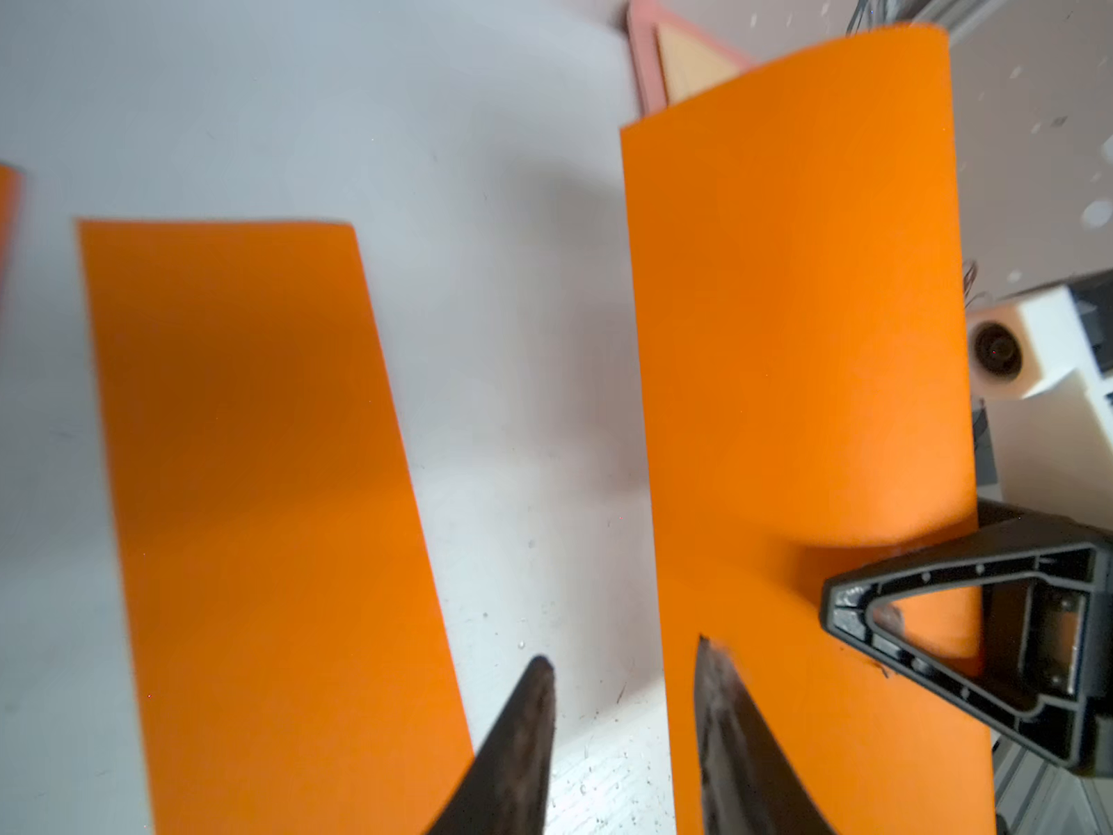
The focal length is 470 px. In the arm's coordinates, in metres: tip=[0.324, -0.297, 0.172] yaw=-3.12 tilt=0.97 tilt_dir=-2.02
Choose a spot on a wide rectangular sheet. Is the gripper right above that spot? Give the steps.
Wide rectangular sheet: at (300, 700)
Spot straight below the gripper: (432, 628)
Gap right in the image ~ -0.049 m
Gap up in the image ~ -0.024 m
Image right, in the arm's axes = (cos(yaw), sin(yaw)) = (cos(-3.12), sin(-3.12)) = (-1.000, -0.022)
Image up, in the arm's axes = (-sin(yaw), cos(yaw)) = (0.022, -1.000)
Move = gap right * image right + gap up * image up = -0.049 * (-1.000, -0.022) + (-0.024) * (0.022, -1.000) = (0.048, 0.025) m
New position = tip + move = (0.324, -0.297) + (0.048, 0.025) = (0.372, -0.272) m
Distance to move = sqrt(0.048**2 + 0.025**2) = 0.054 m
Lined up (within 0.02 m)? 0.054 >= 0.02, so no
